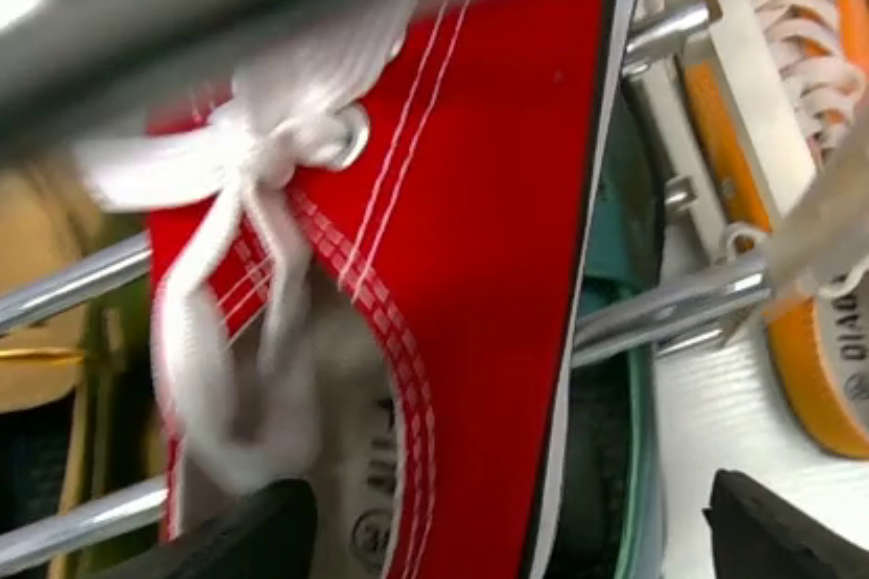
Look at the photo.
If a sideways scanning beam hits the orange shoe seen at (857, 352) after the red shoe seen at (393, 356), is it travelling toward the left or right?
right

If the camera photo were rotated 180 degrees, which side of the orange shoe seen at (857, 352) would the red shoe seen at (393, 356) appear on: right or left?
right

